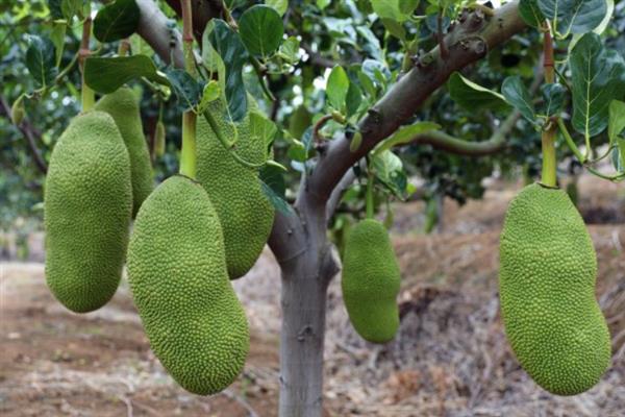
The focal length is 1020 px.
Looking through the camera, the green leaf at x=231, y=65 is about 1.86 metres away.
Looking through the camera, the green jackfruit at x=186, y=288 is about 1.79 metres away.
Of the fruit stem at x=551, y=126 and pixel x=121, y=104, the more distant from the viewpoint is pixel x=121, y=104.
